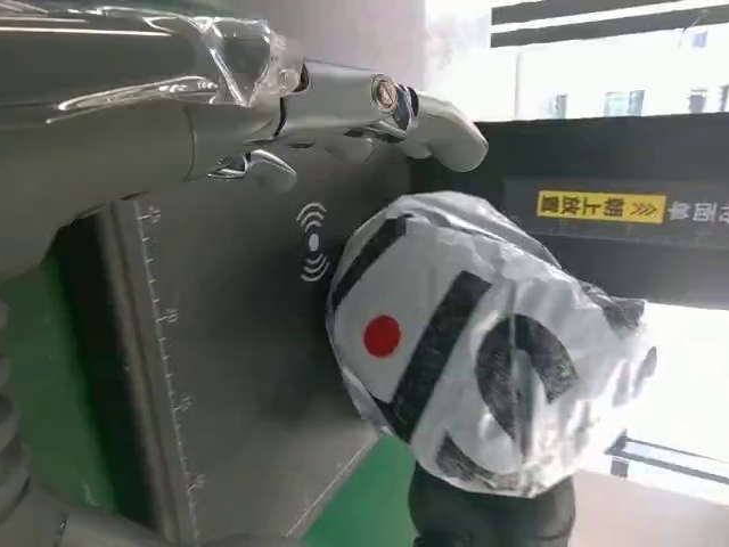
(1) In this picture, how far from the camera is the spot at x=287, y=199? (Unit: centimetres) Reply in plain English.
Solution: About 31.7 cm from the camera.
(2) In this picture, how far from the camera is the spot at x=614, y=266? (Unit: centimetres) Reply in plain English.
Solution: About 36.6 cm from the camera.
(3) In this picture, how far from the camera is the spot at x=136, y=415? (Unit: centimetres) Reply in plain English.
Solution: About 23.2 cm from the camera.
